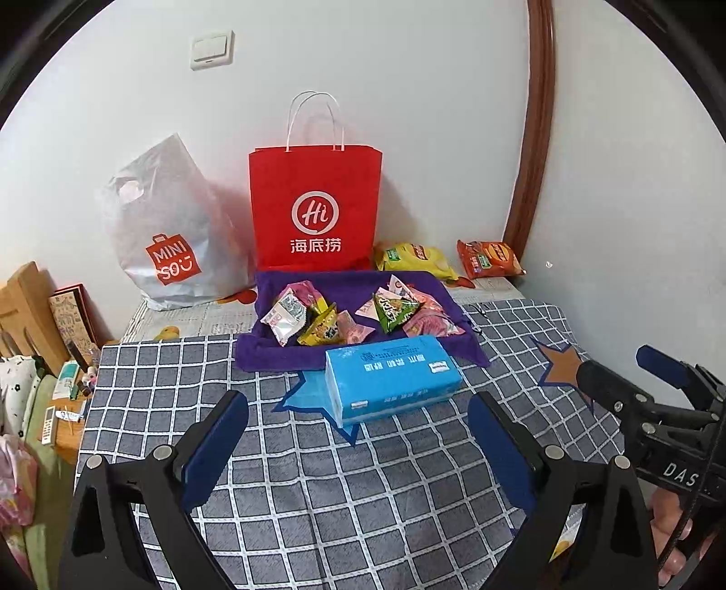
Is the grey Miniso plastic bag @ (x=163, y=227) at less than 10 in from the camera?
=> No
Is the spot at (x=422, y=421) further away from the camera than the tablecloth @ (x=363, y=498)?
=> Yes
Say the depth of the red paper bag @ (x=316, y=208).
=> Its depth is about 18.4 in.
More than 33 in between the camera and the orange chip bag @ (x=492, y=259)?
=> No
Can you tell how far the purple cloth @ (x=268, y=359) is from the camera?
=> Close to 14.3 in.
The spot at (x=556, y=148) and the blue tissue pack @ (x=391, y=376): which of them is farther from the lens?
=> The spot at (x=556, y=148) is more distant.
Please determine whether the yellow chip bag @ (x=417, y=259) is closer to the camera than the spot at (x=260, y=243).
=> No
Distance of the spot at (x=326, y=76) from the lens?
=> About 15.9 in.
